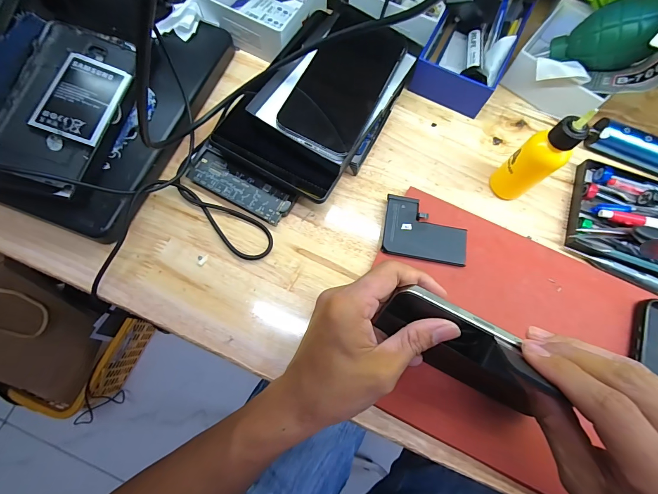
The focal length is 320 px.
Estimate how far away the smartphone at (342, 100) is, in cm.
30.4
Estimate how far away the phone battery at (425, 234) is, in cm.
29.5
